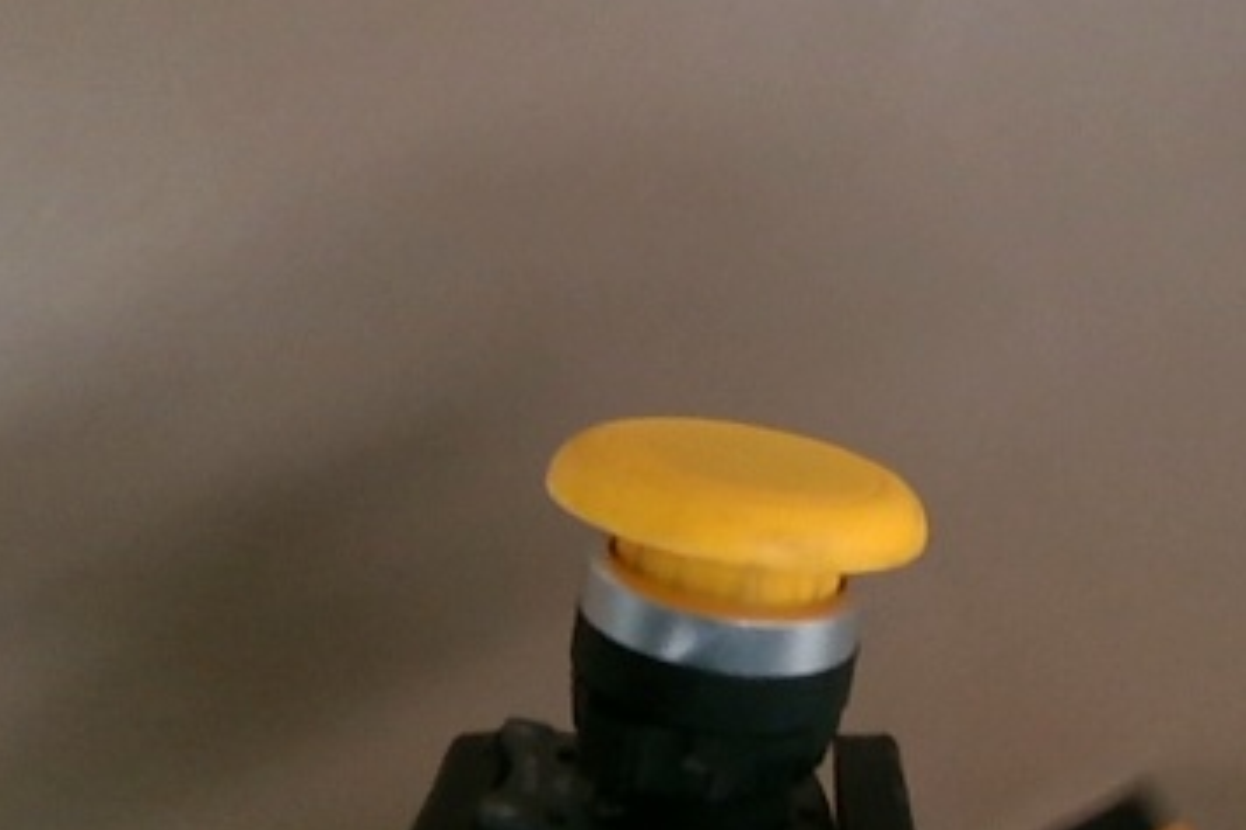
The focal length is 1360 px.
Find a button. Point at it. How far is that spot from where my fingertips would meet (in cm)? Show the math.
Where the fingertips would meet: at (674, 803), depth ~ 16.4 cm
Button: at (729, 516), depth ~ 13.5 cm
Forward = object depth - fingertip depth = 13.5 - 16.4 = -2.9 cm
Right of the fingertips ~ 0.7 cm
Down from the fingertips ~ -3.9 cm
Total distance = sqrt(forward**2 + right**2 + down**2) = sqrt((-2.9)**2 + 0.7**2 + (-3.9)**2) = 4.9 cm
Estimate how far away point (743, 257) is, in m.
0.43
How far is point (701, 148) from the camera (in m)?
0.43
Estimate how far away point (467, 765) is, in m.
0.15
